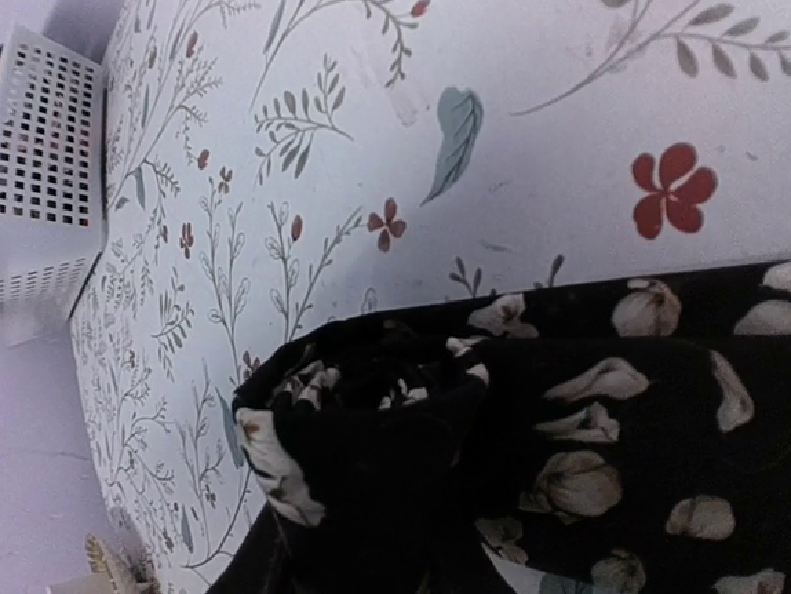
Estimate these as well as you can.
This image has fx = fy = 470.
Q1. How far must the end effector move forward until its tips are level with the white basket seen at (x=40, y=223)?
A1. 20.3 cm

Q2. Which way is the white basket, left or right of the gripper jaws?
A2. left

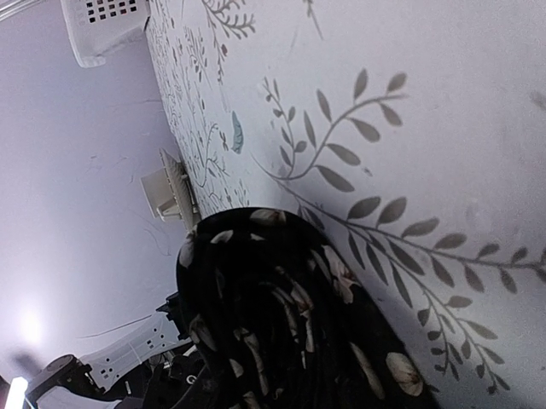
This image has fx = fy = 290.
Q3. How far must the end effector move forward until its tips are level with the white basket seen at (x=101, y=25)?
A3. 27.5 cm

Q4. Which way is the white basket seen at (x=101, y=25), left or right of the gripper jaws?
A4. left

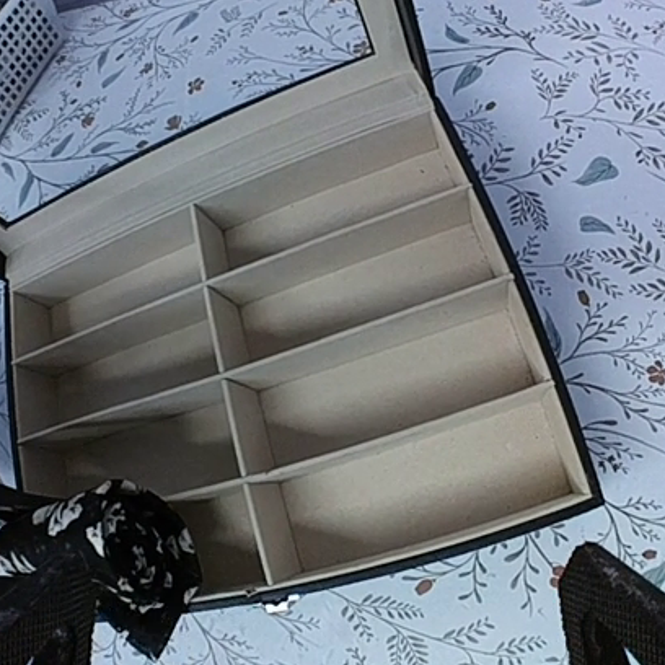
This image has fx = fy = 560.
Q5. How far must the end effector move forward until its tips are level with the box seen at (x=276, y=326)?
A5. 24.9 cm

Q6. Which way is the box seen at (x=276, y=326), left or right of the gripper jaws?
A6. left

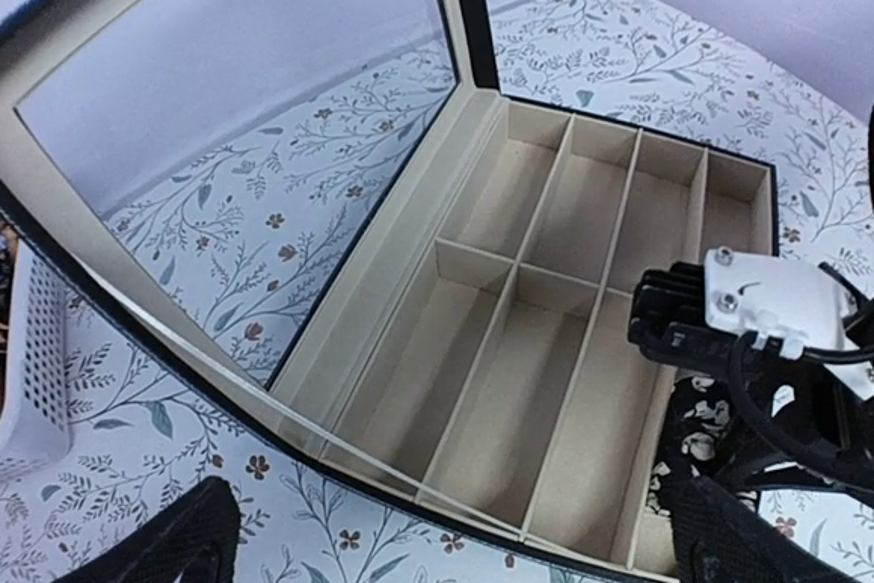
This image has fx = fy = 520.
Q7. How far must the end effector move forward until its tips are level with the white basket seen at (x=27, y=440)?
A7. 10.4 cm

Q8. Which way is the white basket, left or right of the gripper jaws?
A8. left

